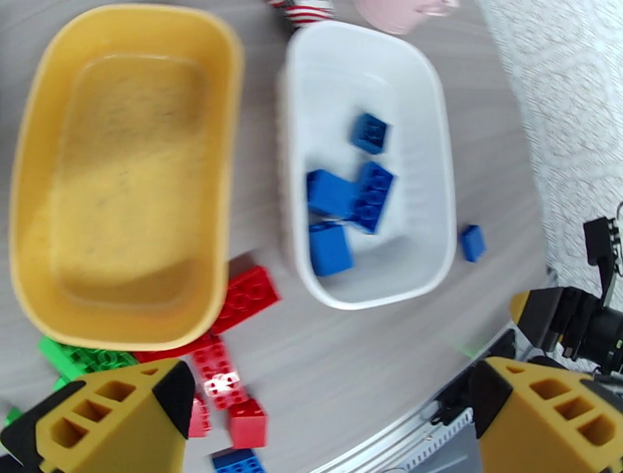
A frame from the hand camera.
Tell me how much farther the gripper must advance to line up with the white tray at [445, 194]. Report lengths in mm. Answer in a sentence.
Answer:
In the gripper's forward direction, the gap from the tips to the white tray at [445, 194] measures 225 millimeters.
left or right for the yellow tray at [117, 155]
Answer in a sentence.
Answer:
Measured against the claw, the yellow tray at [117, 155] lies left.
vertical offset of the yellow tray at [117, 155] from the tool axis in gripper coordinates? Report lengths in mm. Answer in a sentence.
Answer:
The up/down move of the end effector in its own frame that lines it up with the yellow tray at [117, 155] is 35 millimeters up.
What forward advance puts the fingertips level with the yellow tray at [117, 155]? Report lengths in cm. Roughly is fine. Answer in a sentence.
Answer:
The forward offset of the yellow tray at [117, 155] from the gripper's fingertips along the approach axis is 17 centimeters.
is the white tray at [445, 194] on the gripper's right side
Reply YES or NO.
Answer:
YES
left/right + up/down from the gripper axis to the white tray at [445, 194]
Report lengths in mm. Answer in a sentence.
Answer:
To center the white tray at [445, 194] on the tool axis, the gripper moves 118 millimeters right and 26 millimeters down.
